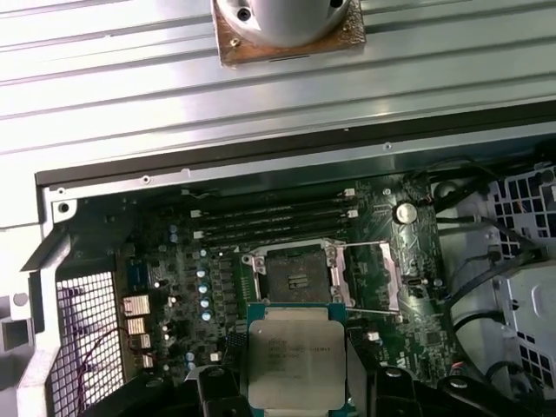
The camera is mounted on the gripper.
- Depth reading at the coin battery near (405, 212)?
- About 33.4 centimetres.
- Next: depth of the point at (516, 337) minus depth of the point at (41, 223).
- About 13.9 centimetres.
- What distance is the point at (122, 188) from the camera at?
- About 19.5 centimetres.
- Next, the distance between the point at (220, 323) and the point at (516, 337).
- About 29.2 centimetres.
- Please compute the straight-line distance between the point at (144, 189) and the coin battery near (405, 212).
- About 24.3 centimetres.
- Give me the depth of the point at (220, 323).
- About 33.4 centimetres.
